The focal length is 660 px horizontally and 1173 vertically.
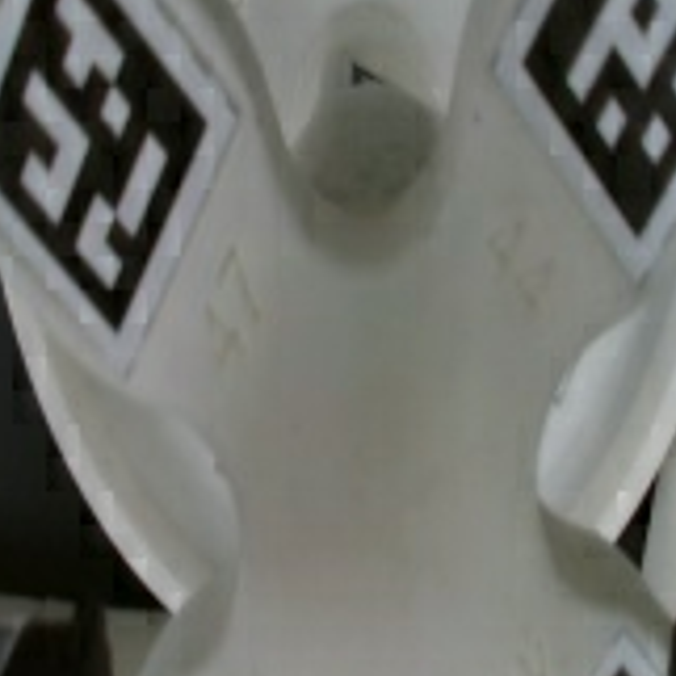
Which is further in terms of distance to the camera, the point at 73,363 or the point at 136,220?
the point at 73,363

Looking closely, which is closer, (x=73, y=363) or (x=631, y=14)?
(x=631, y=14)

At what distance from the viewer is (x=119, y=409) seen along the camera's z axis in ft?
0.68

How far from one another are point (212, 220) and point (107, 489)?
13.9 cm

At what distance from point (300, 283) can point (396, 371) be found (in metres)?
0.01

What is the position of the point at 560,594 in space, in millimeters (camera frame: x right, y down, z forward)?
(31, 20, 92)

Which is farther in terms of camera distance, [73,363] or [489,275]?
[73,363]

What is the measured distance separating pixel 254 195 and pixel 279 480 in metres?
0.02

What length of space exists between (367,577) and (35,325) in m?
0.13

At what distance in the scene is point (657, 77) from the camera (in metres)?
0.08

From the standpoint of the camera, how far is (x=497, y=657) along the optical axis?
0.311 ft

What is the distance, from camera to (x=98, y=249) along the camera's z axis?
0.08m

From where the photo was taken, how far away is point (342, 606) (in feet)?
0.31

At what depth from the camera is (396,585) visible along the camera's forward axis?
0.304 ft

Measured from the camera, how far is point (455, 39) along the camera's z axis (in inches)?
7.10

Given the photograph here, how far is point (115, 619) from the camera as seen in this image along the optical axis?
0.745ft

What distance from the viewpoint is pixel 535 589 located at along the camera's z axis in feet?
0.30

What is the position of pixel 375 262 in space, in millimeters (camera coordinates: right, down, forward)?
(5, -5, 83)

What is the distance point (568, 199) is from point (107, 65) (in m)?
0.06

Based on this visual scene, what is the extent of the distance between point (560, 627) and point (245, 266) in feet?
0.17

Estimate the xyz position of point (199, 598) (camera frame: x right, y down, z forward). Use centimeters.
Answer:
(-2.2, 2.3, 10.5)
